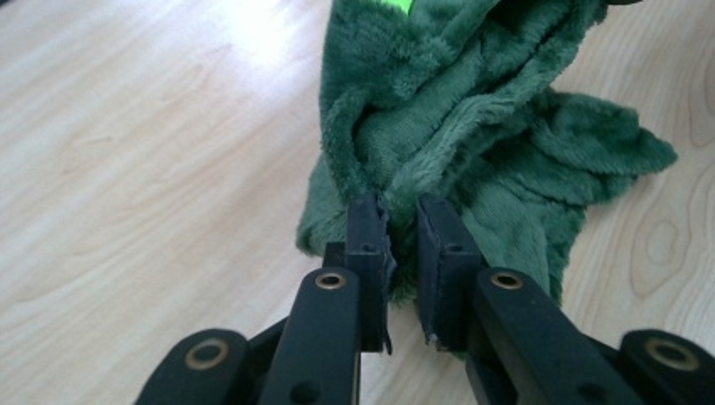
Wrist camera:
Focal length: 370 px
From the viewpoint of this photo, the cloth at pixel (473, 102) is 4.5 in away.
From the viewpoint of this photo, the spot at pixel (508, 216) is 6.2 in away.
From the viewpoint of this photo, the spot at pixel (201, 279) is 6.9 in away.
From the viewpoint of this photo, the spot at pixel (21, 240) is 7.5 in away.
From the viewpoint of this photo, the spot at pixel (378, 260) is 3.0 in away.
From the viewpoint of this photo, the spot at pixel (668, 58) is 8.8 in away.
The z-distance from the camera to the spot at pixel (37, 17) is 11.0 in.
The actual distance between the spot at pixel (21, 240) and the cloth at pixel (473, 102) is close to 9.2 in.
